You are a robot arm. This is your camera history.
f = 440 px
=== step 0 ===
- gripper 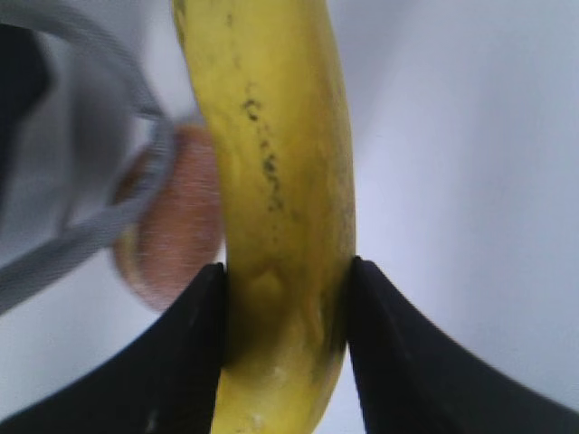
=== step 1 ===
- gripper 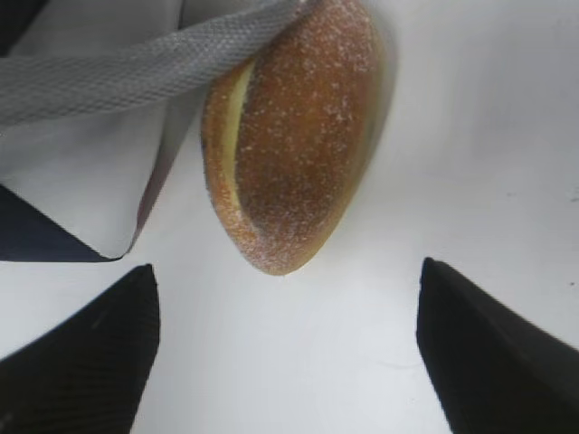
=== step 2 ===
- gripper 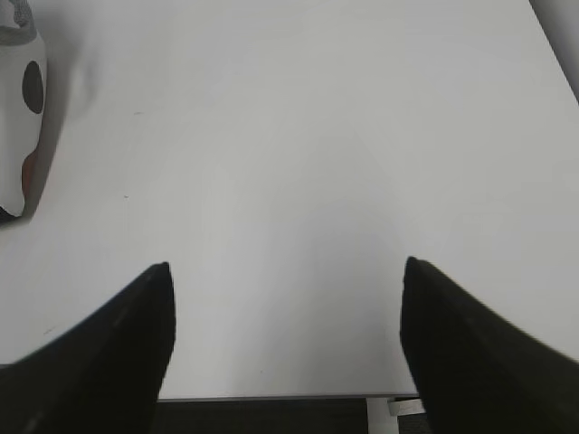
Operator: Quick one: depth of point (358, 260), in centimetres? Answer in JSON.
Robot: {"value_cm": 37}
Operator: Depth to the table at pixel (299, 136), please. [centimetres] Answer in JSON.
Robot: {"value_cm": 43}
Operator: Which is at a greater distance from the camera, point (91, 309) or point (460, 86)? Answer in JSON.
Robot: {"value": "point (460, 86)"}
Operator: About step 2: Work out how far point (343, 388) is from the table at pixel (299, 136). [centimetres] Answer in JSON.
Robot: {"value_cm": 23}
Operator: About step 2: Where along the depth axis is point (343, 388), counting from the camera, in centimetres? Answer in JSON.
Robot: {"value_cm": 32}
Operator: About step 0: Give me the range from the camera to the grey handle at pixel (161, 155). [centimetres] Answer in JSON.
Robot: {"value_cm": 23}
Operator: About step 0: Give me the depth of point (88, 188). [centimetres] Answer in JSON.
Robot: {"value_cm": 30}
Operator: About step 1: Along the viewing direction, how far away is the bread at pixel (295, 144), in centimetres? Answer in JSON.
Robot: {"value_cm": 15}
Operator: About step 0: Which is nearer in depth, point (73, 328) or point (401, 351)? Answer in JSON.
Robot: {"value": "point (401, 351)"}
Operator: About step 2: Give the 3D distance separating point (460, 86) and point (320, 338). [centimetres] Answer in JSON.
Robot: {"value_cm": 29}
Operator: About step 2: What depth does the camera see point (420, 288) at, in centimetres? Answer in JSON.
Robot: {"value_cm": 10}
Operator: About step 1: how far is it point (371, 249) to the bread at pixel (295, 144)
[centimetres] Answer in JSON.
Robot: {"value_cm": 8}
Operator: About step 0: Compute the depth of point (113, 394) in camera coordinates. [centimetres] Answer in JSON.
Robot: {"value_cm": 6}
